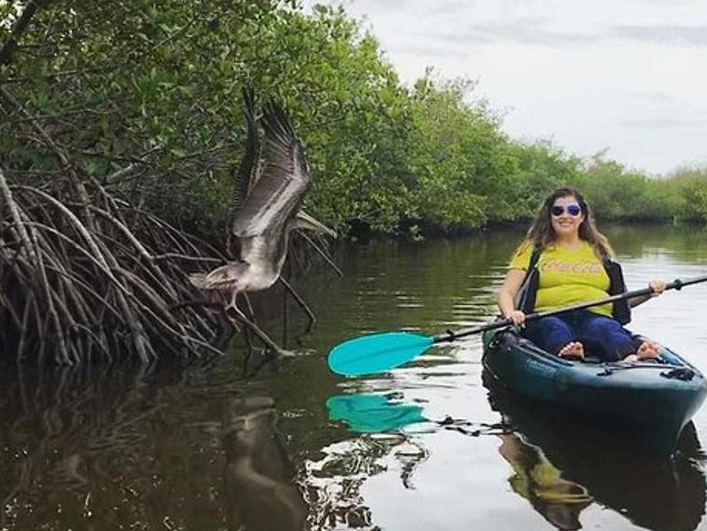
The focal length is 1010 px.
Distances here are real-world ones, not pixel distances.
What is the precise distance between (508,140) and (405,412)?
38.5 meters

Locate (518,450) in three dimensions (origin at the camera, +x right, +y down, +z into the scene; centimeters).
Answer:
(86, 96, 526)

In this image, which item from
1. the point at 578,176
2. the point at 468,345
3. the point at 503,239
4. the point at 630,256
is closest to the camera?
the point at 468,345

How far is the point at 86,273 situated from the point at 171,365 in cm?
114

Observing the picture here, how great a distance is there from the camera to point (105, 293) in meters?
7.68

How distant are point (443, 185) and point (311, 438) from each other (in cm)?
2174

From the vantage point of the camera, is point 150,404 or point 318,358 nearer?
point 150,404

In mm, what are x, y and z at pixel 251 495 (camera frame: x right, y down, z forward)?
(-441, 1001, 4506)

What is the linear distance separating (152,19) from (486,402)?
10.2 feet

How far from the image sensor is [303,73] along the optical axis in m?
9.79

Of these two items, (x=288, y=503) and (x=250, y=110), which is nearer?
(x=288, y=503)

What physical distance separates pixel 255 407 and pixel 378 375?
1356 mm

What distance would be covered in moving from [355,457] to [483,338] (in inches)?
100

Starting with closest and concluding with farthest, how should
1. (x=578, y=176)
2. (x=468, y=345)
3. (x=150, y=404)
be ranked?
(x=150, y=404)
(x=468, y=345)
(x=578, y=176)

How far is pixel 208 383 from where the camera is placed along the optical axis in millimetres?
7017

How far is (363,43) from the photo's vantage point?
19.5 m

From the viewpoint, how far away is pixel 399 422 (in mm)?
5860

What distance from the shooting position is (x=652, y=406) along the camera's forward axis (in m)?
4.81

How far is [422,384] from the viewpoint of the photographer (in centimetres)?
711

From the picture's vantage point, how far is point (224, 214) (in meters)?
12.1

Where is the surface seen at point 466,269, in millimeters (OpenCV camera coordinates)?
(2009, 75, 17994)

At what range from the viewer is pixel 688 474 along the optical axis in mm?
4736

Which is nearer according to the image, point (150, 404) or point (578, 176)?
point (150, 404)
